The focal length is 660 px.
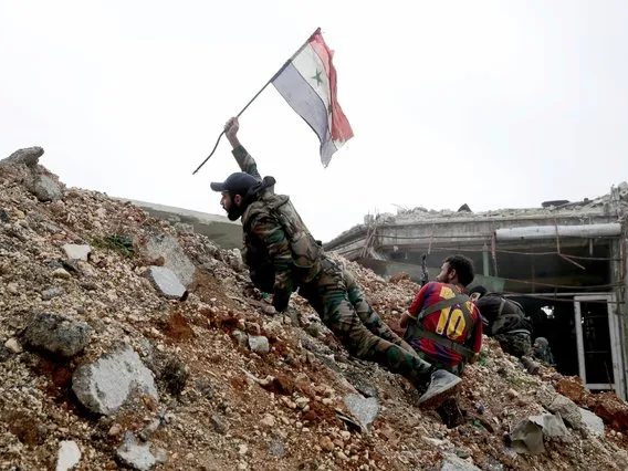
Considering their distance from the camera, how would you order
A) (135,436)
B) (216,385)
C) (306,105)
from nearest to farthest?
(135,436) < (216,385) < (306,105)

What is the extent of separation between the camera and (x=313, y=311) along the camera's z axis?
6.22m

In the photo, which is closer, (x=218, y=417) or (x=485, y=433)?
(x=218, y=417)

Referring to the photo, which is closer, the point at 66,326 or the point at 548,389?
the point at 66,326

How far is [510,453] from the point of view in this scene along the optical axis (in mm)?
4884

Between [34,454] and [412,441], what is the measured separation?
235 centimetres

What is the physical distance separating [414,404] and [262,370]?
4.55 ft

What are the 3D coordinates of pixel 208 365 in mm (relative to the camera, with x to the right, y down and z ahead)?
(-622, 766, 3894)

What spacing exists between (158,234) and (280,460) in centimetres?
278

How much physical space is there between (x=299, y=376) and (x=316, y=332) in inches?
51.7

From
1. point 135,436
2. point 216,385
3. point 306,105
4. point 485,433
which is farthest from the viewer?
point 306,105

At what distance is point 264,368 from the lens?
418 cm

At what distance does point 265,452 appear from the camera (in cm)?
334

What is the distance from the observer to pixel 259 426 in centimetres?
351

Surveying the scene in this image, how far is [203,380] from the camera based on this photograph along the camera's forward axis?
3695 millimetres

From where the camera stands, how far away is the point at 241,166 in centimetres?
547

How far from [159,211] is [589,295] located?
755 centimetres

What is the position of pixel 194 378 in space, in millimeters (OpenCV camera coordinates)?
(-667, 797, 3675)

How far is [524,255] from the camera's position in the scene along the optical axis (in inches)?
483

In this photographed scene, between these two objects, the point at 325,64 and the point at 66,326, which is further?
the point at 325,64

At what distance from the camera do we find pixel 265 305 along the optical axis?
532 centimetres

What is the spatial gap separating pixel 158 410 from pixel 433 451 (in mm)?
1828

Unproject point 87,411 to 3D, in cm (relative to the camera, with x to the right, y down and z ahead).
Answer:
(-104, 81, 305)
